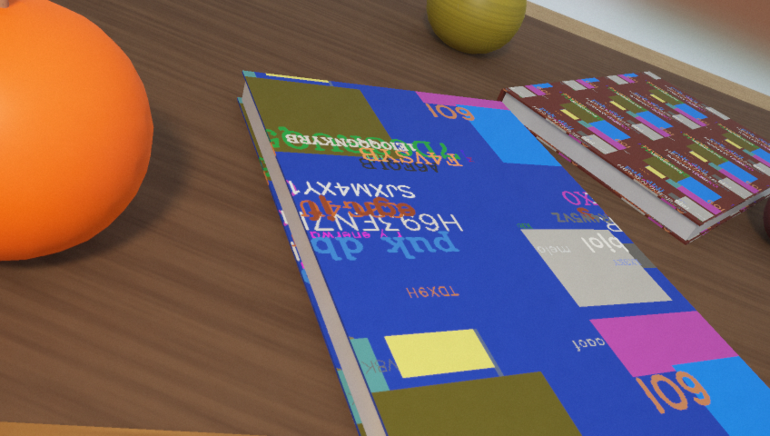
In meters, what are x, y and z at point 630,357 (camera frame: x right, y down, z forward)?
(0.074, 0.042, 0.191)

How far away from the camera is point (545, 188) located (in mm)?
262

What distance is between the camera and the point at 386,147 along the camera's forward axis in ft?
0.81

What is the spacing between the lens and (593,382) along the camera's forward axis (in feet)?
0.58

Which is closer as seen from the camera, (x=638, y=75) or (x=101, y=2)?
(x=101, y=2)

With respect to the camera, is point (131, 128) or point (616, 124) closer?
point (131, 128)

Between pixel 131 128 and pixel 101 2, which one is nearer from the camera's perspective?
pixel 131 128

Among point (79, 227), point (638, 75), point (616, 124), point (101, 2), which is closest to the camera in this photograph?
point (79, 227)

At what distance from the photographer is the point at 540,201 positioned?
0.827 ft

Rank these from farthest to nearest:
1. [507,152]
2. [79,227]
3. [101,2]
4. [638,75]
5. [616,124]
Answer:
1. [638,75]
2. [616,124]
3. [101,2]
4. [507,152]
5. [79,227]

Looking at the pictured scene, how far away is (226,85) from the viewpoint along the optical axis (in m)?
0.28

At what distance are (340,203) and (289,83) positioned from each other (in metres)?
0.08

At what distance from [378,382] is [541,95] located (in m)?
0.25

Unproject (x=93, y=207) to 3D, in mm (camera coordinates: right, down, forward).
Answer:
(-70, -2, 151)

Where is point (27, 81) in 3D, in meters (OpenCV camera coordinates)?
(-0.075, -0.029, 0.133)

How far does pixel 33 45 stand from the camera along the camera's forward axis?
137 millimetres

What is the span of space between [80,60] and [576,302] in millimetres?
158

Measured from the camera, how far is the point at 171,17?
318 millimetres

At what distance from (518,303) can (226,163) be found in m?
0.12

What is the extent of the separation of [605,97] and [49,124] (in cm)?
33.1

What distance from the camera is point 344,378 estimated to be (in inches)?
6.61

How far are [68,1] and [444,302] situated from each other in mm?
237

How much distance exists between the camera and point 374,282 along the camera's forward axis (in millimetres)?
182
